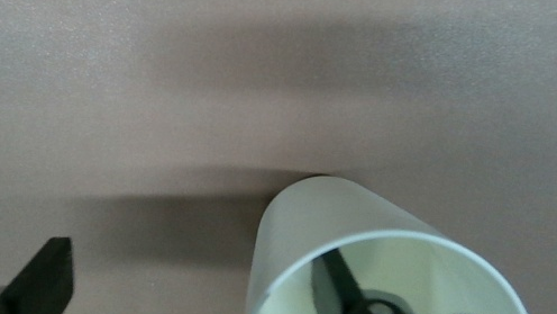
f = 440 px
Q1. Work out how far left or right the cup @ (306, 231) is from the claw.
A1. Around 3.5 centimetres right.

